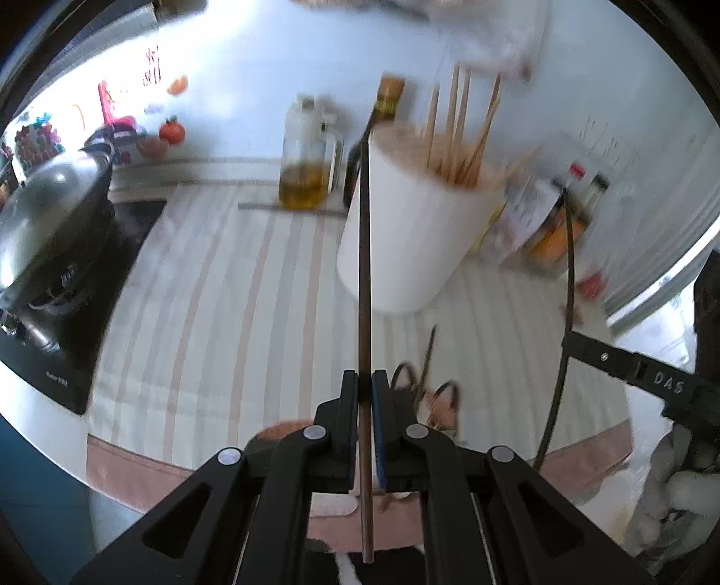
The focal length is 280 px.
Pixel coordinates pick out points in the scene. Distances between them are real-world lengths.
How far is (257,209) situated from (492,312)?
0.433 meters

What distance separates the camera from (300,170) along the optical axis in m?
0.379

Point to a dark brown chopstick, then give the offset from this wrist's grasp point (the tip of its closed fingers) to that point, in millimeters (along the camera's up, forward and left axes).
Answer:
(365, 270), offset (53, 7, -1)

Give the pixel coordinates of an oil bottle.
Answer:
(306, 162)

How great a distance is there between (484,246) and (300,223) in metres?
0.323

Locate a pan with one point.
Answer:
[50, 225]

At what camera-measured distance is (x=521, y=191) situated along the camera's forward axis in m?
0.358

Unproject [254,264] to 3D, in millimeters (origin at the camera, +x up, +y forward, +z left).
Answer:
(59, 371, 155)

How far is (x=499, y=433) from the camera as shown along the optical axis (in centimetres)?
32.0

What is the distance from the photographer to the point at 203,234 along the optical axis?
0.379 m

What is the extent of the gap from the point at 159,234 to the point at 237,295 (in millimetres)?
207

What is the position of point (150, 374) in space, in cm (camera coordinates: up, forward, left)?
(-8.5, 26.1, 26.5)

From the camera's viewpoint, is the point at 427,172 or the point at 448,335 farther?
the point at 448,335

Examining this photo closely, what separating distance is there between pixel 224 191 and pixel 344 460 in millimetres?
515

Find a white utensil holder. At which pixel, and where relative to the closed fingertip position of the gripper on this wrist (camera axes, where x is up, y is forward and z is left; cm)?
[414, 243], offset (9.2, 11.5, -4.8)

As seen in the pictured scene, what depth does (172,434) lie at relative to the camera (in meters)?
0.236

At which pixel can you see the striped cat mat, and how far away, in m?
(216, 315), 0.322 m

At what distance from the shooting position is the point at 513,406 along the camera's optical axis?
0.345 metres

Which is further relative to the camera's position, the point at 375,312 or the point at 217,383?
the point at 375,312

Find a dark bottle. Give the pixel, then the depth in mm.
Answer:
(353,166), 388 mm

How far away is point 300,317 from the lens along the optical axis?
34.7cm

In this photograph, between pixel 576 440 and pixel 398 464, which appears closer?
pixel 398 464

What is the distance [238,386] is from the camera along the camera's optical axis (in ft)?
0.939
